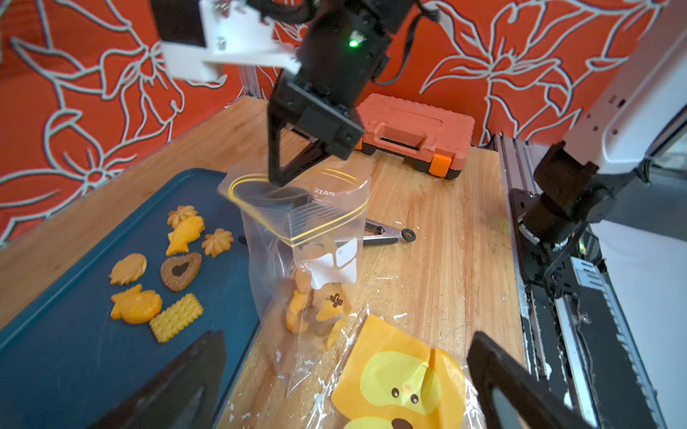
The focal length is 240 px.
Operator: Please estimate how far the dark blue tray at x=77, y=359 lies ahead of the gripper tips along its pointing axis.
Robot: It's 9.7 cm.
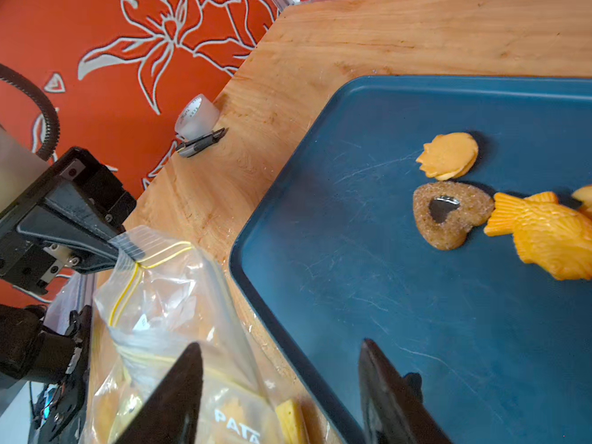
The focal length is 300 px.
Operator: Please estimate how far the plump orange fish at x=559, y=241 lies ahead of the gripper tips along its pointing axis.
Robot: It's 7.0 cm.
